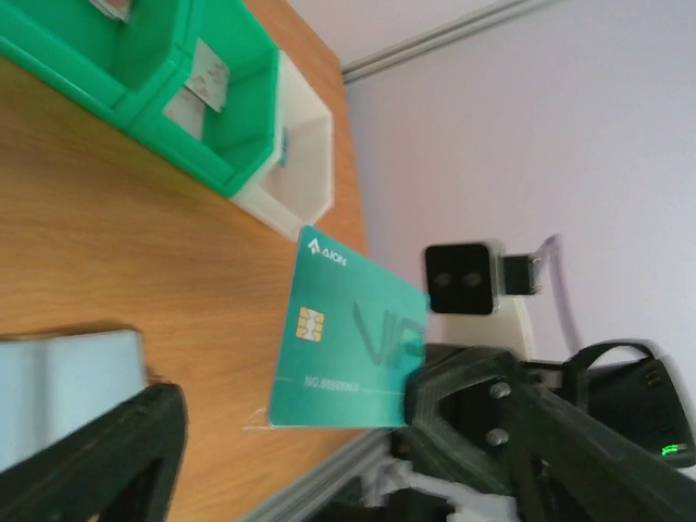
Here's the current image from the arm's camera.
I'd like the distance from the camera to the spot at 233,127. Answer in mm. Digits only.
445
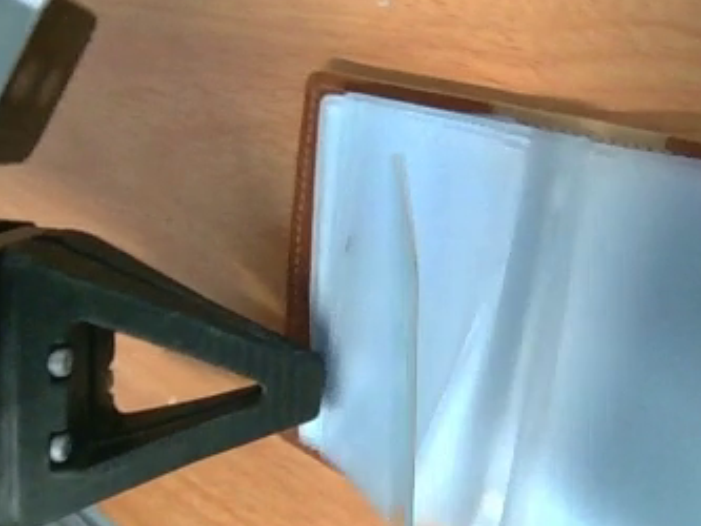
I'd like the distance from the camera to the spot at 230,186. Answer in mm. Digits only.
257
